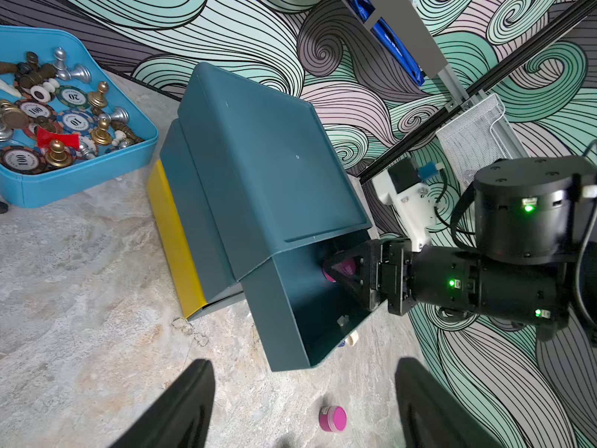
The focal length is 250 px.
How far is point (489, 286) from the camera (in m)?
0.21
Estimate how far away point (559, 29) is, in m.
0.56
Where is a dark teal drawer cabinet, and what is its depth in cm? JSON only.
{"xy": [261, 155], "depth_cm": 25.0}
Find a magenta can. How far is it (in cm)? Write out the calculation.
Location: (333, 418)
Opposite edges: (318, 419), (347, 419)
Apparent span = 347 - 318 = 29 px
True span ≈ 4.7 cm
Depth = focal length × true span / apparent span = 250 × 4.7 / 29 = 40.5 cm
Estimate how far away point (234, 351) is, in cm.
37.3
